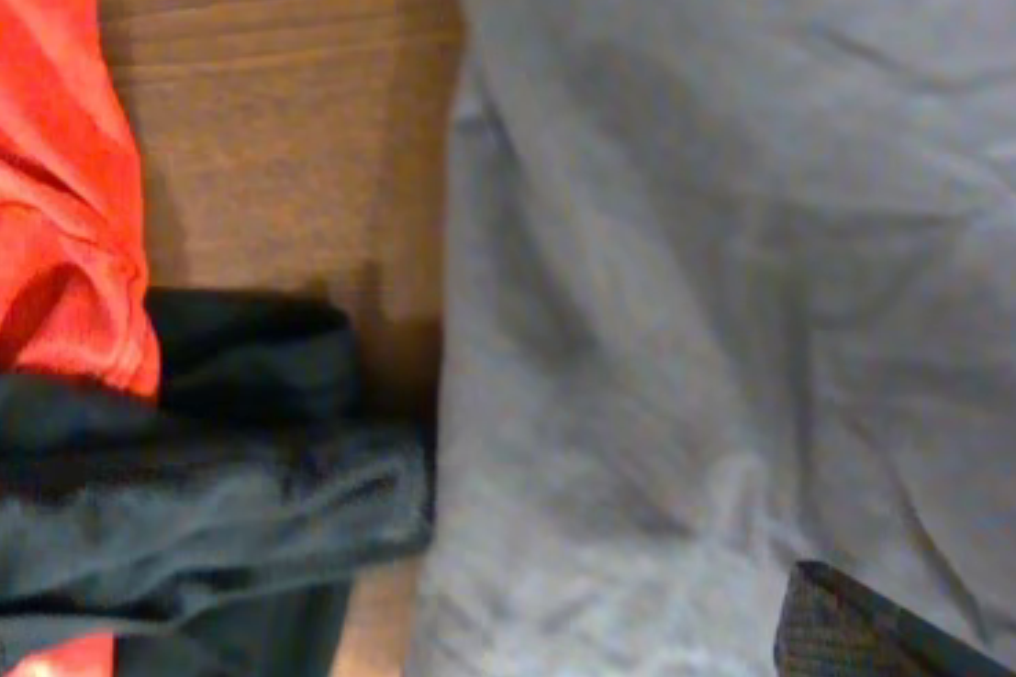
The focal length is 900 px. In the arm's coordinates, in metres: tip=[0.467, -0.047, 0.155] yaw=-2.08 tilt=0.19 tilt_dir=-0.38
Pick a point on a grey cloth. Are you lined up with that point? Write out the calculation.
Grey cloth: at (863, 136)
Where the gripper would land: (408, 265)
Gap right in the picture ≈ 0.122 m
Gap up in the picture ≈ 0.038 m
Picture right, in the arm's axes = (cos(yaw), sin(yaw)) = (cos(-2.08), sin(-2.08)) = (-0.487, -0.873)
Picture up, in the arm's axes = (-sin(yaw), cos(yaw)) = (0.873, -0.487)
Move = gap right × picture right + gap up × picture up = 0.122 × (-0.487, -0.873) + 0.038 × (0.873, -0.487) = (-0.026, -0.125) m
Target = tip + move = (0.467, -0.047) + (-0.026, -0.125) = (0.441, -0.172) m
Length of the move = √((-0.026)² + (-0.125)²) = 0.128 m
Lined up (within 0.02 m)? 0.128 ≥ 0.02, so no
